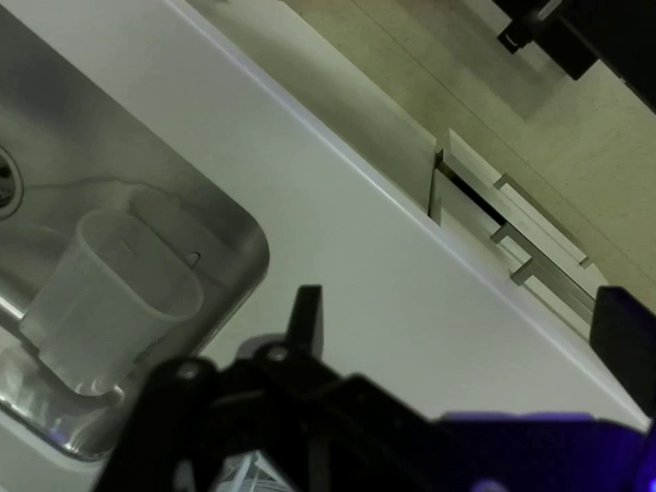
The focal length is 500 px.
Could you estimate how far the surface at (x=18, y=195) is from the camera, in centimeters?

about 72.1 centimeters

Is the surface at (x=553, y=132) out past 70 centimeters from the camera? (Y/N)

Y

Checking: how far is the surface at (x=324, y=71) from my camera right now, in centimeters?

about 86.0 centimeters

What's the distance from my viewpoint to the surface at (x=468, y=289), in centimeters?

about 45.3 centimeters

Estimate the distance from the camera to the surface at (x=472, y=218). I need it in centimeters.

about 71.6 centimeters

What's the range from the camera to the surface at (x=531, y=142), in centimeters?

about 123.1 centimeters

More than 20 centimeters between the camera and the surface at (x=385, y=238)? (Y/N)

Y

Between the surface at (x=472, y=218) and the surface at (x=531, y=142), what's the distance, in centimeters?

about 63.8 centimeters

